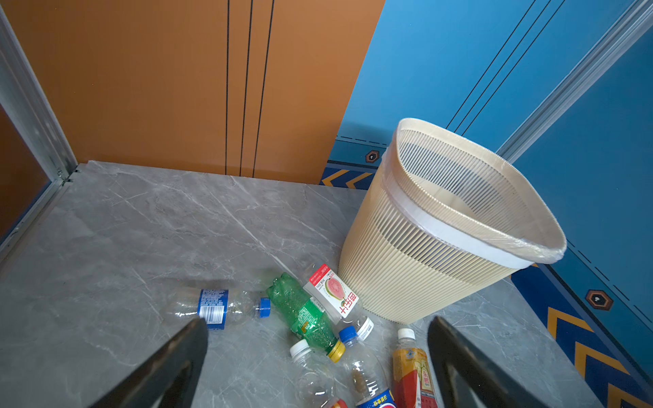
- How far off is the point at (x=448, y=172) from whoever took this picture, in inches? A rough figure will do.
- About 19 in
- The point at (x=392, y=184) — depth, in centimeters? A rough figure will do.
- About 32 cm
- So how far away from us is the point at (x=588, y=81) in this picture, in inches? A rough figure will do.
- About 23 in
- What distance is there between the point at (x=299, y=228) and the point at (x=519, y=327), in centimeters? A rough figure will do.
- About 59 cm
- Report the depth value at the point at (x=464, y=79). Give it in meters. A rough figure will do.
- About 0.57 m
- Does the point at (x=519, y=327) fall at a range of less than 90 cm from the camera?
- Yes
